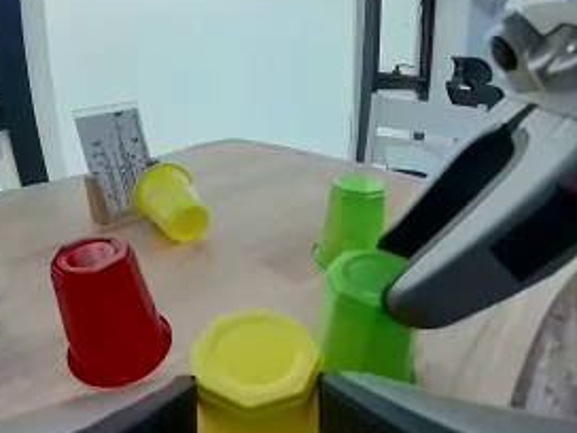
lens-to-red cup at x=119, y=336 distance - 171 mm
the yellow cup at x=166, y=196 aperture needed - 54 mm
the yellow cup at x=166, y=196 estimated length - 94 mm
